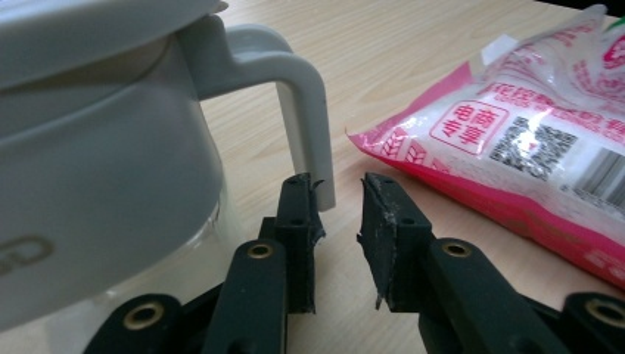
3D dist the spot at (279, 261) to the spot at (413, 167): 106 millimetres.
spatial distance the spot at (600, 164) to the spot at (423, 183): 72 millimetres.
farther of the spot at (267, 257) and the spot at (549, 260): The spot at (549, 260).
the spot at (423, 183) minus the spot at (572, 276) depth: 38 millimetres.
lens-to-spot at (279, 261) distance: 62 millimetres.
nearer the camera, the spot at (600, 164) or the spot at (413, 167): The spot at (600, 164).
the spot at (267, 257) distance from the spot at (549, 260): 133 millimetres.
